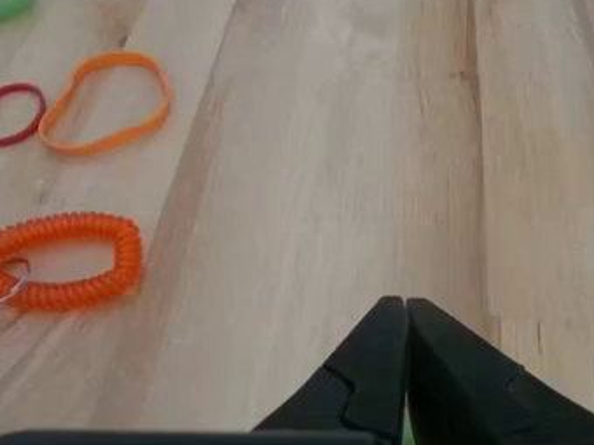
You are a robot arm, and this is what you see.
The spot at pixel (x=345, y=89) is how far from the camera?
28.7 cm
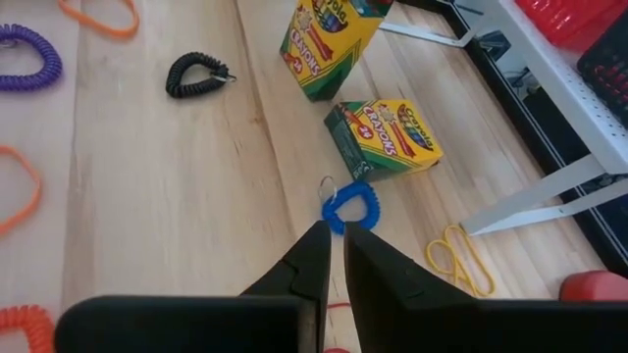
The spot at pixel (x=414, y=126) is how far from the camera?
31.7 cm
